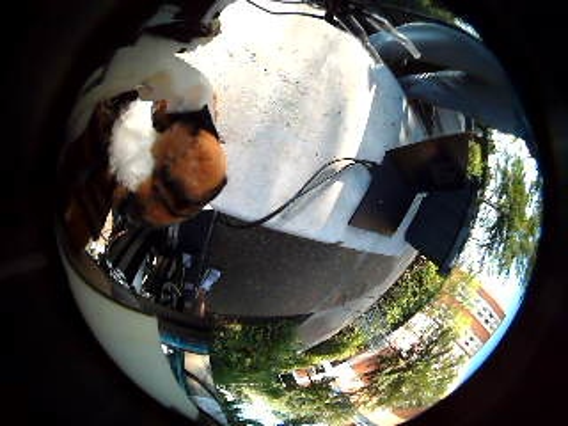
foreground pick, point (361, 171) vs point (283, 279) ... point (361, 171)
closest between point (258, 268) and point (315, 91) ... point (315, 91)
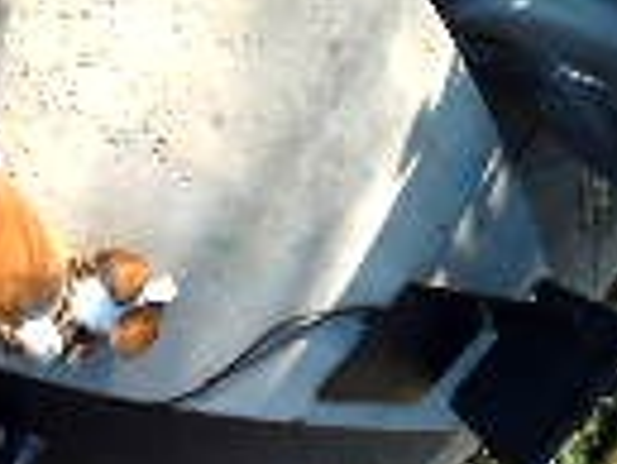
foreground pick, point (303, 208) vs point (112, 21) ... point (112, 21)
closest between point (442, 452) and point (260, 26) ... point (260, 26)
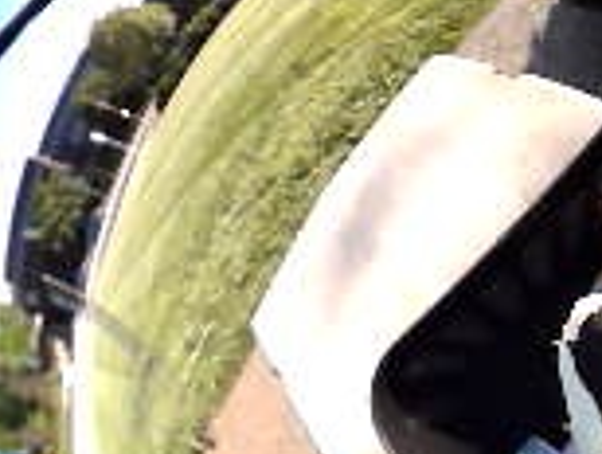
foreground pick, point (228, 307) vs point (213, 201) ... point (228, 307)
closest between point (306, 150) and point (525, 185) ... point (525, 185)
